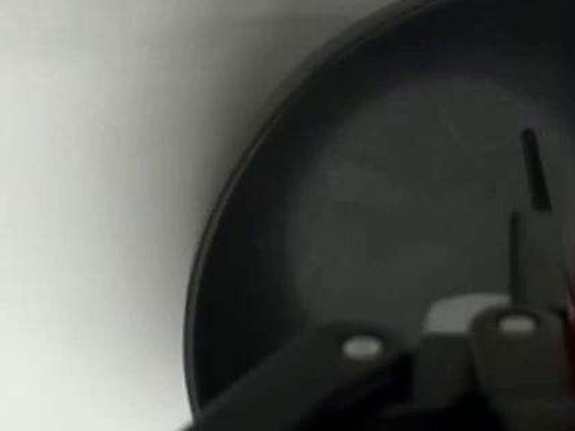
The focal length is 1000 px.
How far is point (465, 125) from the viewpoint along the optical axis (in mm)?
277

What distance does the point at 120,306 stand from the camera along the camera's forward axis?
0.274m

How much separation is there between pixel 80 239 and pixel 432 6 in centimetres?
10.7

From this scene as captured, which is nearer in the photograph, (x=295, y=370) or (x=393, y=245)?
(x=295, y=370)

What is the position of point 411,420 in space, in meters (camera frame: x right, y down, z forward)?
(0.015, 0.025, 0.118)

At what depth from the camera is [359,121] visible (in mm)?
268

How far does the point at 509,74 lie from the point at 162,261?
107 mm

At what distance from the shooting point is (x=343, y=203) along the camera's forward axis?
0.904ft

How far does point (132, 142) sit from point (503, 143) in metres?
0.102

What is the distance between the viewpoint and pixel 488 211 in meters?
0.287

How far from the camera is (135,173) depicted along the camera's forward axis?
264mm

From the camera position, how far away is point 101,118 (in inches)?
10.15

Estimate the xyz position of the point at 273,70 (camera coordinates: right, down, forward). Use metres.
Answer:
(-0.003, -0.038, 0.264)

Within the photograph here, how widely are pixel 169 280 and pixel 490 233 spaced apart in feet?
0.305

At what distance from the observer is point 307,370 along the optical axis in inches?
4.70

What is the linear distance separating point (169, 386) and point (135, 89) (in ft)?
0.276

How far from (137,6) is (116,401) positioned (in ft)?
0.352

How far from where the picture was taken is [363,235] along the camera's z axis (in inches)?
11.04

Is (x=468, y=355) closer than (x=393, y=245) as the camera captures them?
Yes

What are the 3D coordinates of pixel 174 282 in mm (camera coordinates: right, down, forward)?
(-30, 18, 277)

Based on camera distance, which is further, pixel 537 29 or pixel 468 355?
pixel 537 29
